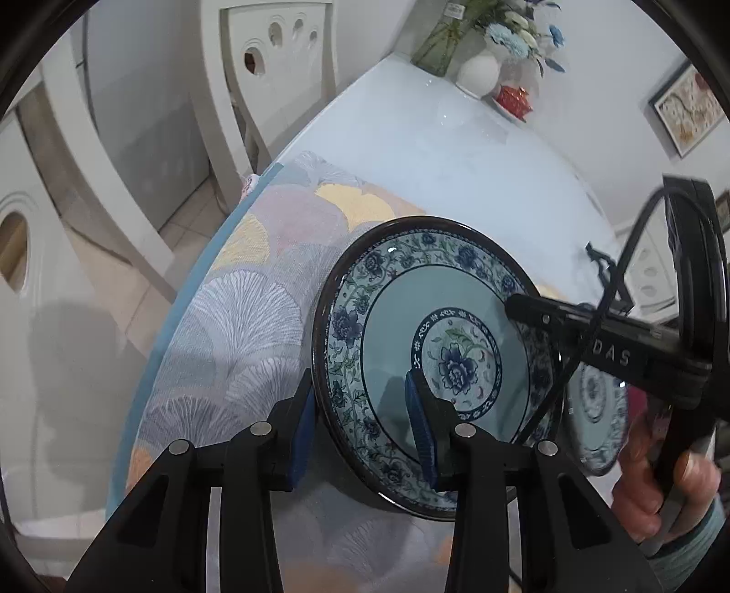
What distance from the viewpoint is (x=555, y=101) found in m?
0.49

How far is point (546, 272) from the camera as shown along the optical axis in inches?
10.22

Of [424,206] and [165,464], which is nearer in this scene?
[165,464]

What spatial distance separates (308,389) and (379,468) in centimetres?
4.7

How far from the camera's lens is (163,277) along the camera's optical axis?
0.21 meters

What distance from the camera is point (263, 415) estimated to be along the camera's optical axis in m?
0.11

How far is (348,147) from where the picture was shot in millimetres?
223

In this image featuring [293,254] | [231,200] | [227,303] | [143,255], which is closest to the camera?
[227,303]

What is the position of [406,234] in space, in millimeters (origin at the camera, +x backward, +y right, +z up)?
(-162, 26, 41)

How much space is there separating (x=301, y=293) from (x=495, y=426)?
0.13m

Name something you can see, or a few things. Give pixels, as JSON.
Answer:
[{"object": "grey-green ribbed cuff", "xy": [694, 548]}]

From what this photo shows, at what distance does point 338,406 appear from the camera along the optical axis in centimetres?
11.0

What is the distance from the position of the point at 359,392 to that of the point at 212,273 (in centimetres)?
9.1

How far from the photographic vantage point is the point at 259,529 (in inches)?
1.64

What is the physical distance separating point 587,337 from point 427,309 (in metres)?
0.09

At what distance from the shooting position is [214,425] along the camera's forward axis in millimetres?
99

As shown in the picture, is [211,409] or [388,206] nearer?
[211,409]

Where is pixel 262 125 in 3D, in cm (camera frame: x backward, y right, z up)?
(-28.6, -12.6, 22.6)
